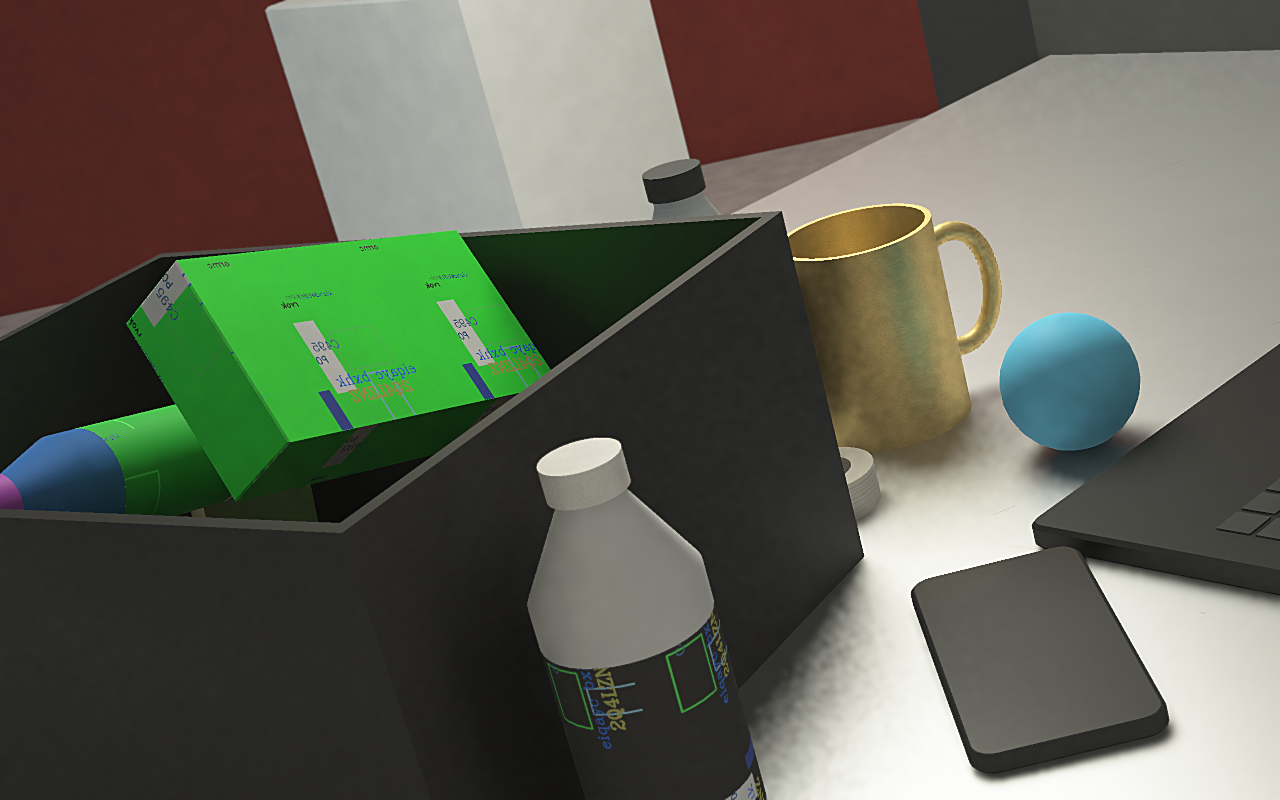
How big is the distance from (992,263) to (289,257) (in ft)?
1.294

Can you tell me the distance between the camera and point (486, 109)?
2535 mm

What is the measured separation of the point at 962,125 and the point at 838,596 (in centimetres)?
77.9

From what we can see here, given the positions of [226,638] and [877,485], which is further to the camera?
[877,485]

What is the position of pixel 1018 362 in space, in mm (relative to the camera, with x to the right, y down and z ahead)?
(180, -18, 974)

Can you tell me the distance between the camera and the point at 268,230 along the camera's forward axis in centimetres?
471.5

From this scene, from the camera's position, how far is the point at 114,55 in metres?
4.603

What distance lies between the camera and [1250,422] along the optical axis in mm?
948

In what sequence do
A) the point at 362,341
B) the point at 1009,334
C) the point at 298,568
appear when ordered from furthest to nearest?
the point at 1009,334 → the point at 362,341 → the point at 298,568

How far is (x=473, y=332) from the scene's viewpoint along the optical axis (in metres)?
0.935

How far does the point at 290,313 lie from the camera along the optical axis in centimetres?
85.9

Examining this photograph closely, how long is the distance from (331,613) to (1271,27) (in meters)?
1.128

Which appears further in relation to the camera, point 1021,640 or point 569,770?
point 1021,640

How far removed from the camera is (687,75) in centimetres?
445.4

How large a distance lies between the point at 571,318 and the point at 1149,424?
0.944 ft

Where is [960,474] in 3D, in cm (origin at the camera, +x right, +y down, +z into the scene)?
(15.7, 3.7, 100.5)

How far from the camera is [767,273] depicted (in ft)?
2.889

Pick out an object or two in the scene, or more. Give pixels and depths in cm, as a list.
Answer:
- mug (890, 321): 103.0 cm
- bottle (634, 642): 69.3 cm
